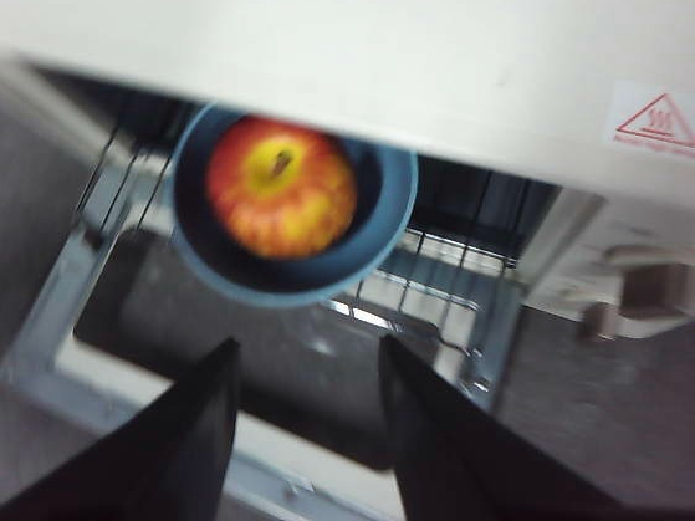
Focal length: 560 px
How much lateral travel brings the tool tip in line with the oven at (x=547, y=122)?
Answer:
It comes to 6.9 centimetres to the right.
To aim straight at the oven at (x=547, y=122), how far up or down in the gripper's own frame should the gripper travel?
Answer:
4.0 centimetres up.
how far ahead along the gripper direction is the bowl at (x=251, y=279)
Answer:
The bowl at (x=251, y=279) is 12.8 centimetres ahead.
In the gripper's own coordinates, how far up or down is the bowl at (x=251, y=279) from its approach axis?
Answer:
It's 4.7 centimetres down.
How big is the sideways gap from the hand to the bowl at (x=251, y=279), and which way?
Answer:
I'd say 2.6 centimetres to the left.
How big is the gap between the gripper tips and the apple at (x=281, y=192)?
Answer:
The apple at (x=281, y=192) is 13.0 centimetres away.
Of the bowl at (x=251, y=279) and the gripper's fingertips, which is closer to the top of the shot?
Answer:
The bowl at (x=251, y=279) is closer to the top edge than the gripper's fingertips.
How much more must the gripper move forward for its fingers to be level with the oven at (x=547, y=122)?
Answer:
6.0 centimetres ahead.
